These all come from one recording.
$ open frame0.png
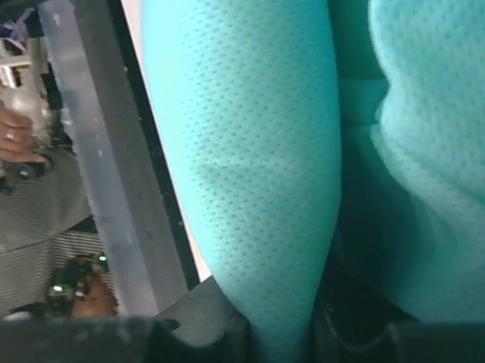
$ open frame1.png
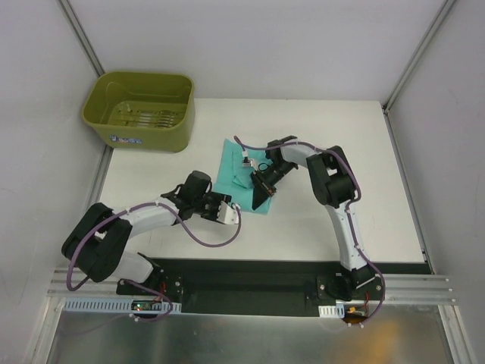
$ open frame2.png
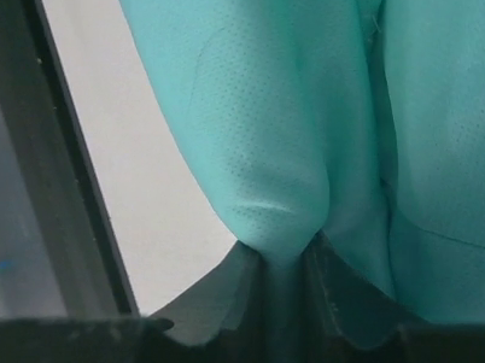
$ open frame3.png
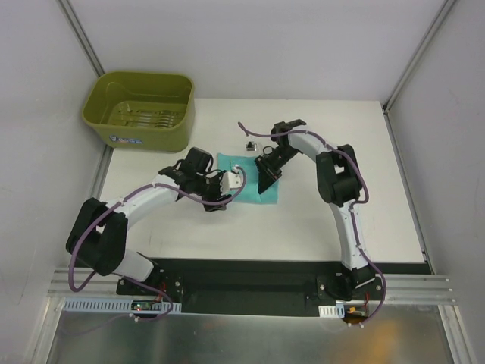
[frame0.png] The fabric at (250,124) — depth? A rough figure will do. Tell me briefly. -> Close to 10 cm.
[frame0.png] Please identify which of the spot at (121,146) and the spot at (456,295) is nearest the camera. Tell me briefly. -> Going with the spot at (456,295).
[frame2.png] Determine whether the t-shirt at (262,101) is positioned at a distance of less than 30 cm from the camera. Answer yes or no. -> Yes.
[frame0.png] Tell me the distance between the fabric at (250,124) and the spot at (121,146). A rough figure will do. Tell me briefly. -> Around 35 cm.
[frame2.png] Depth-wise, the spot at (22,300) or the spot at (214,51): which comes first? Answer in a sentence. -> That's the spot at (214,51).
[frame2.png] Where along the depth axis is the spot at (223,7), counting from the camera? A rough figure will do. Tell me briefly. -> Estimated at 12 cm.
